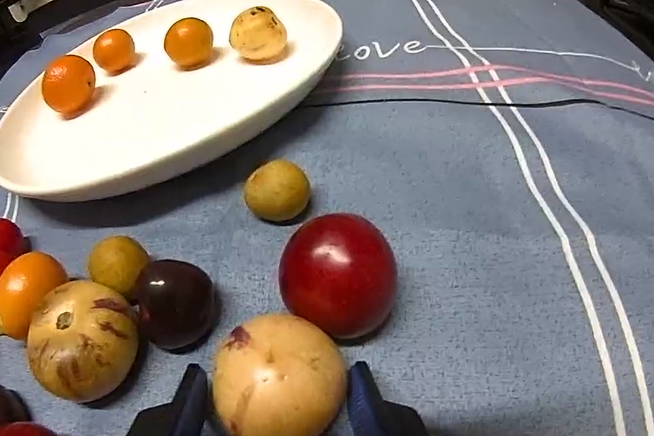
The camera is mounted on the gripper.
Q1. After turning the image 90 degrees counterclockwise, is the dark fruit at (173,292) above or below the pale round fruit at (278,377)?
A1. below

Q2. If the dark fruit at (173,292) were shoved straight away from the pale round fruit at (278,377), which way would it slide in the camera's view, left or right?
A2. left

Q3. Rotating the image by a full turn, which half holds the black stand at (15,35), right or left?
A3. left

